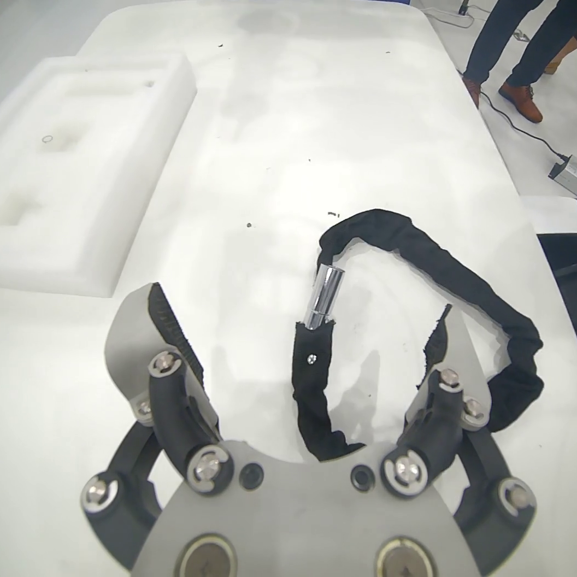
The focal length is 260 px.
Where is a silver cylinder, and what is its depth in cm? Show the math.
Position in the image: (330, 277)
Edge pixels: (312, 329), (333, 266)
Apparent size = √((333 - 312)² + (329 - 266)²) = 66 px
Actual size ≈ 4.7 cm
Distance = focal length · actual size / apparent size = 260 · 4.7 / 66 = 18.5 cm
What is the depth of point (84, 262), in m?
0.191
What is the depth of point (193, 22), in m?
0.407
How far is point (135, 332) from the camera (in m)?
0.088
